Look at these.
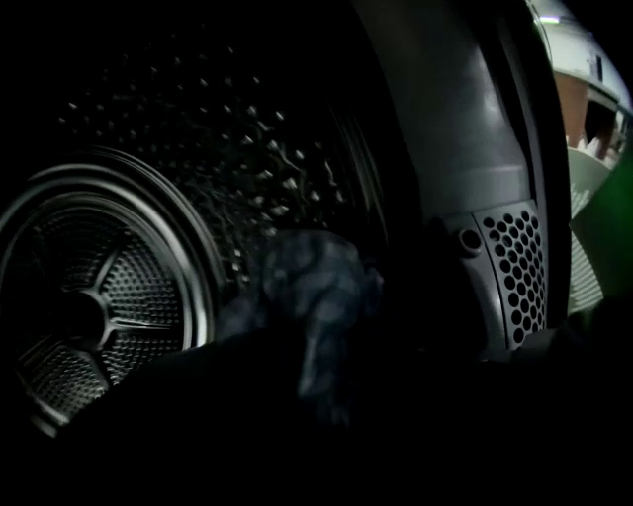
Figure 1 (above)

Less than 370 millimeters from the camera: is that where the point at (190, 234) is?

Yes

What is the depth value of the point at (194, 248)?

Looking through the camera, the point at (194, 248) is about 241 millimeters away.

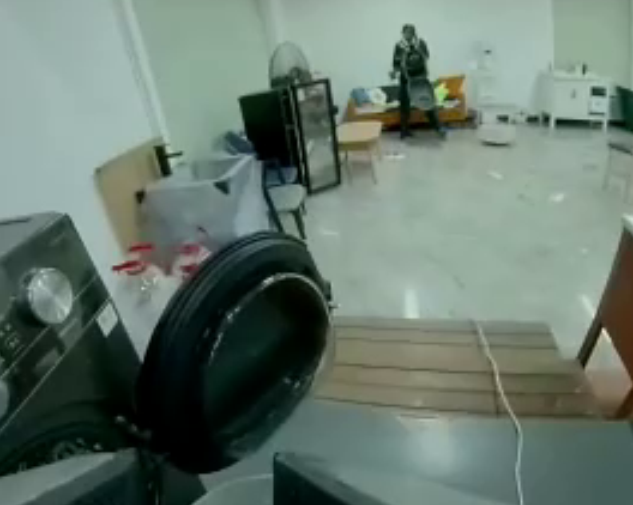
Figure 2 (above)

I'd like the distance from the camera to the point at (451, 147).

Relative to the camera, the point at (451, 147) sits at a depth of 4689 millimeters.

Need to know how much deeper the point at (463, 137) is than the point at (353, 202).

Behind the point at (353, 202), at a greater camera distance, sits the point at (463, 137), by 1855 millimeters.

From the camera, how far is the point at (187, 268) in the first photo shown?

The estimated depth of the point at (187, 268) in the first photo shown from the camera is 234 millimeters.

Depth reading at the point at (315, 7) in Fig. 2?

From where the picture was taken, the point at (315, 7) in Fig. 2 is about 4987 millimeters away.

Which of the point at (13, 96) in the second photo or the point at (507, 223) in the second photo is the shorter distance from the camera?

The nearer to the camera, of the point at (13, 96) in the second photo and the point at (507, 223) in the second photo, is the point at (13, 96) in the second photo.

